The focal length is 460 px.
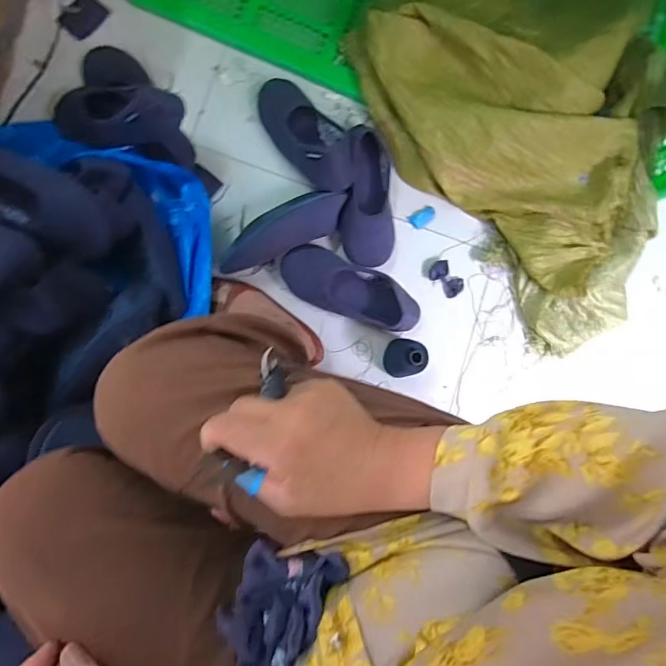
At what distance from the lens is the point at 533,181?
81.5 centimetres

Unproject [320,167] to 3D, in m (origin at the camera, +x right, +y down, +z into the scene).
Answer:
(-0.021, -0.277, 0.761)

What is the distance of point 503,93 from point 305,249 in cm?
42.8

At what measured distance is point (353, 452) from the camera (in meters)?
0.297

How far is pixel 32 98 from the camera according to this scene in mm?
802

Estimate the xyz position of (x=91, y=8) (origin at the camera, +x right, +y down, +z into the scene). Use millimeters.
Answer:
(-434, -584, 813)

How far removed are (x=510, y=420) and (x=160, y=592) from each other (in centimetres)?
27.8

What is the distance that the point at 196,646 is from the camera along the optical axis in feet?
1.060

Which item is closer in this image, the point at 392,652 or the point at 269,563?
the point at 392,652

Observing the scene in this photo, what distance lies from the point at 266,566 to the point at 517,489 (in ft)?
0.582

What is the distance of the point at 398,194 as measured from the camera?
0.849m

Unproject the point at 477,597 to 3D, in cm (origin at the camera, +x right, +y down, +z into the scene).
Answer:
(8.9, 16.3, 28.3)

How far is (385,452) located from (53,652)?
0.252 meters

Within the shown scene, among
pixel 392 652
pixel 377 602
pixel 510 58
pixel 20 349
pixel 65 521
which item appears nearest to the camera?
pixel 392 652

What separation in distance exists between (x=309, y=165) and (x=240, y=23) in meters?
0.332

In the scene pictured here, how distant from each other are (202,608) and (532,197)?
31.85 inches

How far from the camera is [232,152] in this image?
835 millimetres

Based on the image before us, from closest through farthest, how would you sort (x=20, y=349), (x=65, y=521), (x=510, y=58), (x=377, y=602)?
(x=377, y=602), (x=65, y=521), (x=20, y=349), (x=510, y=58)

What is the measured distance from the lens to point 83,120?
0.735 m

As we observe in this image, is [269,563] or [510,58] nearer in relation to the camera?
[269,563]

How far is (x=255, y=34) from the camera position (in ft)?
2.779

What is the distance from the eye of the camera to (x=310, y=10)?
2.786 ft
